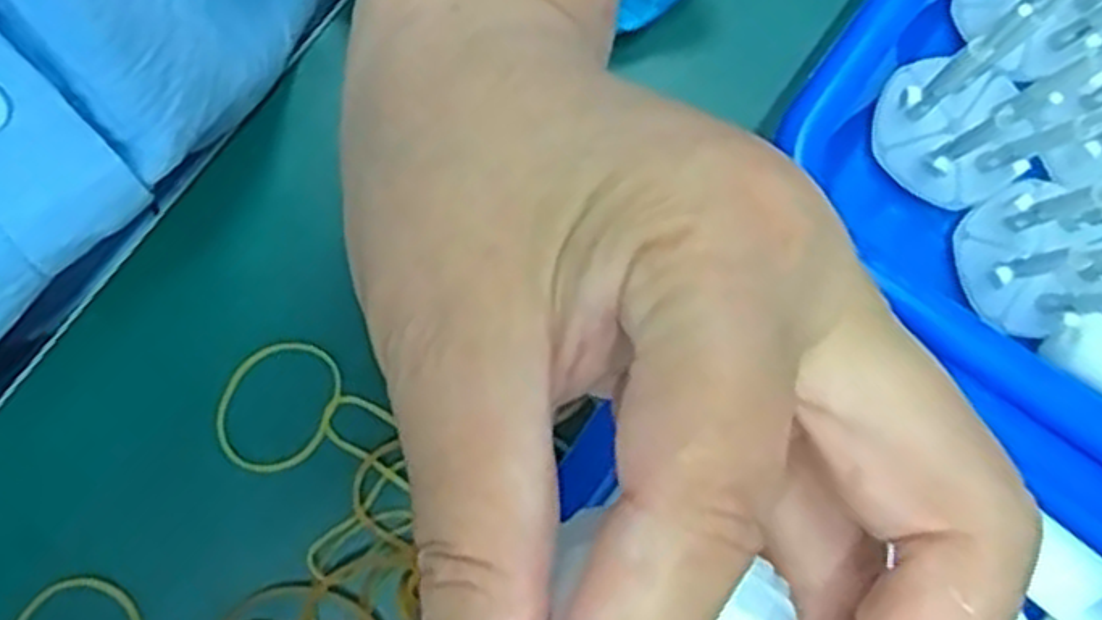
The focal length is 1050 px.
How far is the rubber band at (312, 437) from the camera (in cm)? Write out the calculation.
Endpoints: (277, 341), (277, 475)
Physical span: about 3.4 cm
Span in the image = 475 - 341 = 134 px
Depth = focal length * physical span / span in the image = 1050 * 3.4 / 134 = 26.6 cm
